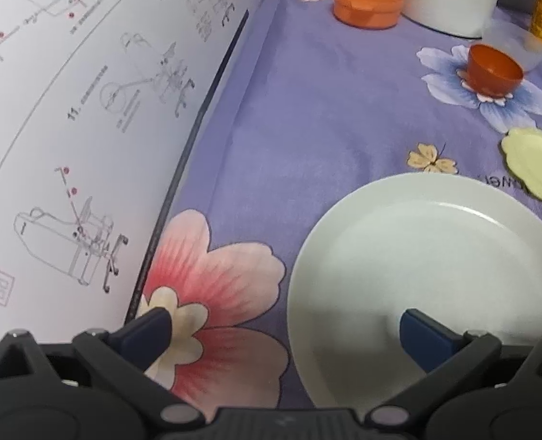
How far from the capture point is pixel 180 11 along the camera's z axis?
27.9 cm

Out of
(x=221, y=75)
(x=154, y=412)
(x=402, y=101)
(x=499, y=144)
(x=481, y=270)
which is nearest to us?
(x=154, y=412)

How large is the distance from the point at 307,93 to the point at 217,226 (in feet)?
0.51

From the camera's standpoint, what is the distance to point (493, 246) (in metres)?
0.20

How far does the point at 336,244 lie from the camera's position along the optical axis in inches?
8.02

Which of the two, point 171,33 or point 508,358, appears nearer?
point 508,358

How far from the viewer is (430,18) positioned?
0.39 metres

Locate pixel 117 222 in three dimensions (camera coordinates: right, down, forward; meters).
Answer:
(-0.107, 0.001, 0.234)

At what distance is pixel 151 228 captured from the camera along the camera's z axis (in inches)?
10.32

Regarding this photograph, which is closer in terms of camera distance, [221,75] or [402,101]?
[402,101]

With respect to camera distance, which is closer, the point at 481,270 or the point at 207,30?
the point at 481,270

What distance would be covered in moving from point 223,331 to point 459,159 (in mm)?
220

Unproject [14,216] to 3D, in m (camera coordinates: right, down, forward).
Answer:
(-0.149, -0.003, 0.168)

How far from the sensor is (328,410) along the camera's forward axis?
0.06m

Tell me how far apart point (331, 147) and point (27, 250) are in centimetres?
22.5

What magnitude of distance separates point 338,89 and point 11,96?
10.62 inches

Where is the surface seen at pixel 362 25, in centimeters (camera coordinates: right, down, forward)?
(11.1, -24.2, 38.6)

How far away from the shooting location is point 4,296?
0.520ft

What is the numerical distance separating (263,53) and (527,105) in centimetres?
29.7

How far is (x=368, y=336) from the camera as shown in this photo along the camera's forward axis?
0.18 m

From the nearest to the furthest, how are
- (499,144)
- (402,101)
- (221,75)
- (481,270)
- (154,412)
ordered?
(154,412), (481,270), (499,144), (402,101), (221,75)

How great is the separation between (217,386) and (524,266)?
203 millimetres

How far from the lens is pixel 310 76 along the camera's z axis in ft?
1.07
